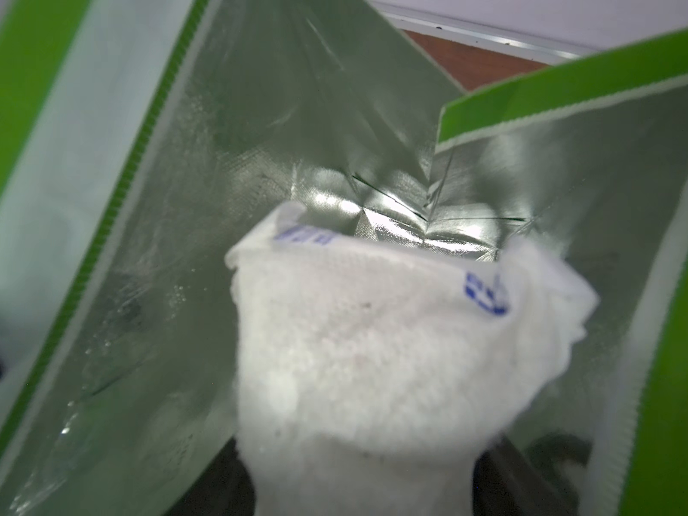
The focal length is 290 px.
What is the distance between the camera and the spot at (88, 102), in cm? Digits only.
6.9
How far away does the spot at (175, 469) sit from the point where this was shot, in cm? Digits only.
17.9
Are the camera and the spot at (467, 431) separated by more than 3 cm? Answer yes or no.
Yes
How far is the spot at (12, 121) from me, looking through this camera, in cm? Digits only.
6.1
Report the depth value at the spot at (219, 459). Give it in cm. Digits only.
7.7
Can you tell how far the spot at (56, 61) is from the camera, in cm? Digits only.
6.3
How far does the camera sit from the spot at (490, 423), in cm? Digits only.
6.4
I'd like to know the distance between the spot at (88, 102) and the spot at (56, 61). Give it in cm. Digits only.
0.8
